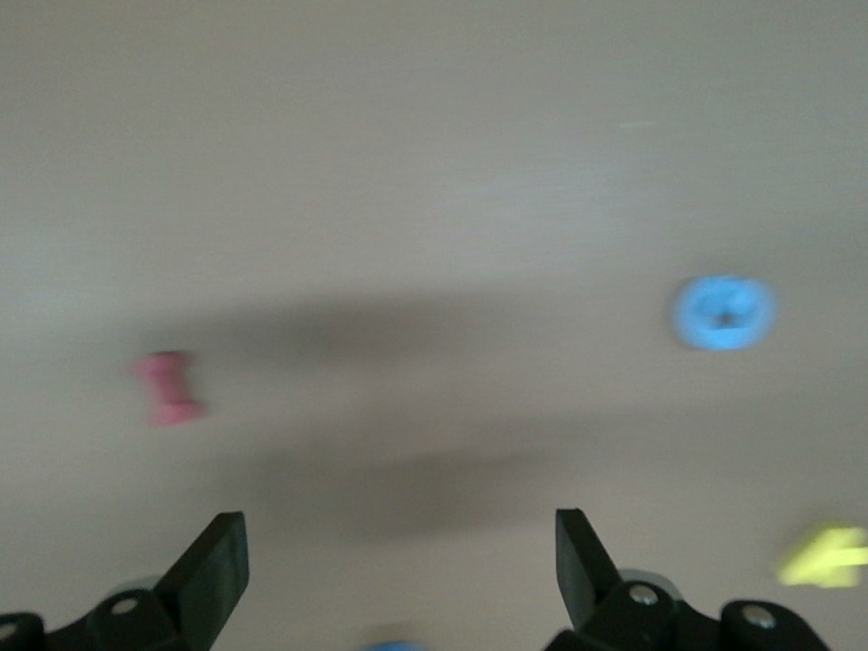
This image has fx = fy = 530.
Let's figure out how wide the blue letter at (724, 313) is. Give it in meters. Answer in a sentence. From the image, the width of the blue letter at (724, 313) is estimated at 0.032 m.
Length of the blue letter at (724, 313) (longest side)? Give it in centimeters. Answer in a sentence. The actual length of the blue letter at (724, 313) is close to 4.4 cm.
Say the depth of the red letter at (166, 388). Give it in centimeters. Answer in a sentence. The camera sees the red letter at (166, 388) at a depth of 23.2 cm.
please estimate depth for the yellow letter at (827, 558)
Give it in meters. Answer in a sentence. The camera is separated from the yellow letter at (827, 558) by 0.232 m.
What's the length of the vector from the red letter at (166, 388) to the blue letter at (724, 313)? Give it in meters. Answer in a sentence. Between the red letter at (166, 388) and the blue letter at (724, 313), the distance is 0.246 m.
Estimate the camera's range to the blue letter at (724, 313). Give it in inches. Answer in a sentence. Relative to the camera, the blue letter at (724, 313) sits at a depth of 8.8 in.
